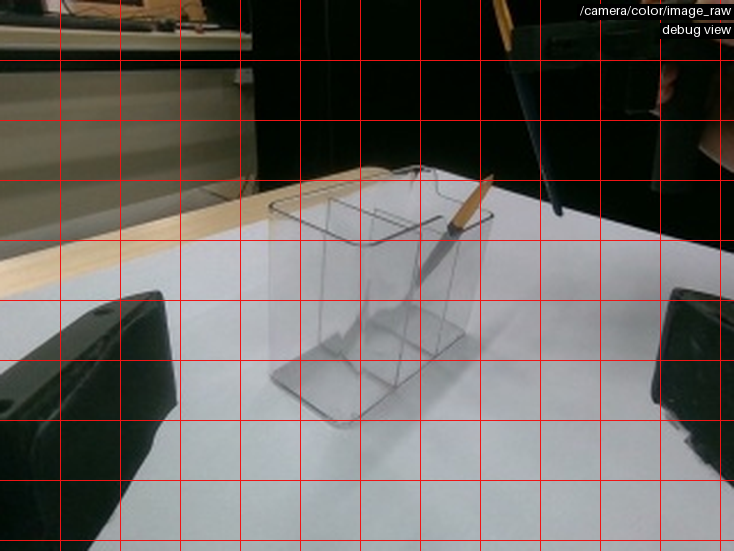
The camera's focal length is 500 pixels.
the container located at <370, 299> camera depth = 220 mm
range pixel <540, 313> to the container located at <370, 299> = 198 mm
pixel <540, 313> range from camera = 370 mm
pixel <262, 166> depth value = 1502 mm
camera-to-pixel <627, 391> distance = 298 mm
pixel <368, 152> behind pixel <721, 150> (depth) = 1218 mm
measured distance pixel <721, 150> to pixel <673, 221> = 883 mm
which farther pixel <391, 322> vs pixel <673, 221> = Pixel <673, 221>
